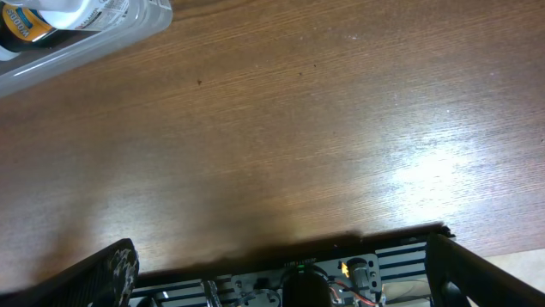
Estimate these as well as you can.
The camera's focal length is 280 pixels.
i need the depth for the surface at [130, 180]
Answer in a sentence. I'd say 37.0 centimeters.
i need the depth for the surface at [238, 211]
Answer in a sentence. It's roughly 37.8 centimeters from the lens.
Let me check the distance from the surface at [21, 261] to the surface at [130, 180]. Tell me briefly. Just about 25.3 centimeters.
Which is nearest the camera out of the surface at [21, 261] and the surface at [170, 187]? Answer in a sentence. That's the surface at [170, 187].
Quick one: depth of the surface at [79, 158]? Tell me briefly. Roughly 36.2 centimeters from the viewpoint.
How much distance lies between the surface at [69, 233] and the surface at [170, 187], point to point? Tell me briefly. Somewhere around 18.6 centimeters.
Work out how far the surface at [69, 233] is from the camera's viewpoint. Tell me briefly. Depth: 40.7 centimeters.
